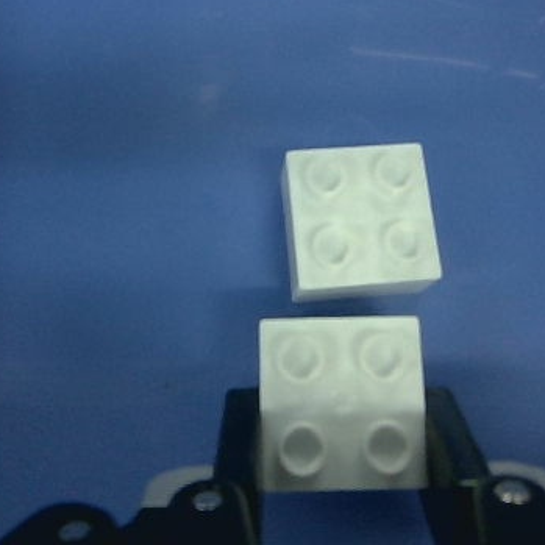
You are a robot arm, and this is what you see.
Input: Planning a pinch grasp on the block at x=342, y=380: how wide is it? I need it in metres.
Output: 0.032 m.
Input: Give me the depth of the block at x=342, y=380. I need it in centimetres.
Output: 14.0 cm.
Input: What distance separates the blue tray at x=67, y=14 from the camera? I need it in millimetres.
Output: 194 mm.
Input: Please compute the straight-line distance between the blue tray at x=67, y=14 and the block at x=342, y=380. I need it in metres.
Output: 0.121 m.
